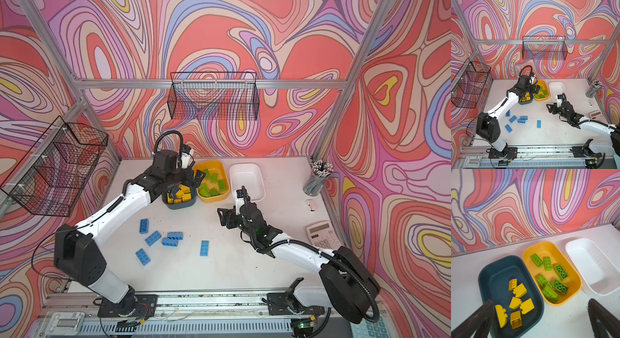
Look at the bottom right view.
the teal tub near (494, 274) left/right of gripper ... left
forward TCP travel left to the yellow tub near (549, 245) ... 357 mm
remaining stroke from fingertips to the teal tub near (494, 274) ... 254 mm
